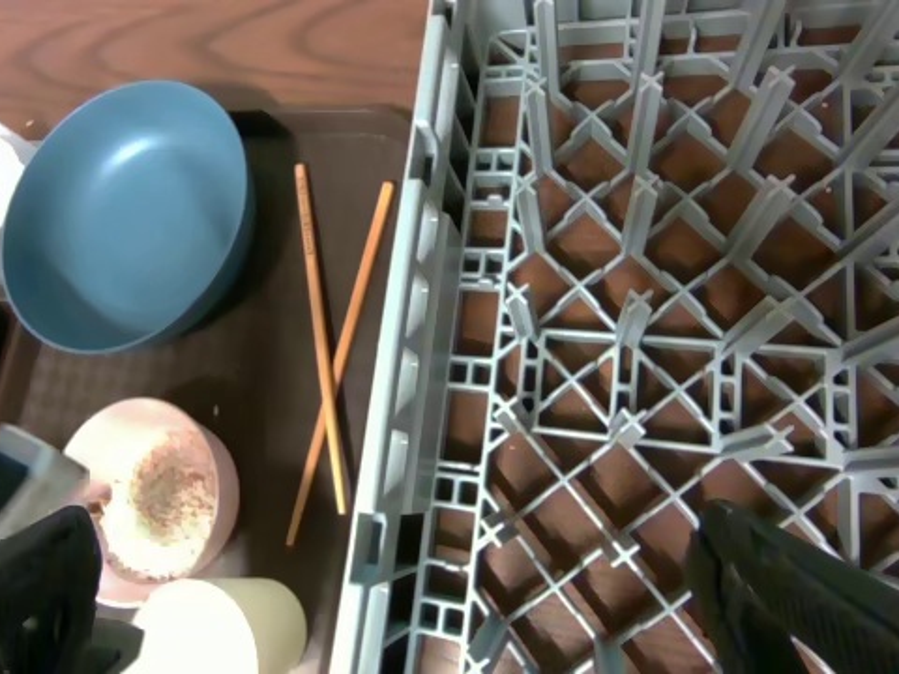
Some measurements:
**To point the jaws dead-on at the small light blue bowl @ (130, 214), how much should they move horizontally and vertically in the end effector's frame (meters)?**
0.199 meters to the left; 0.039 meters down

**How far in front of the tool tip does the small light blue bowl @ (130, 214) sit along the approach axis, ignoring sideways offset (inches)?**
15.4 inches

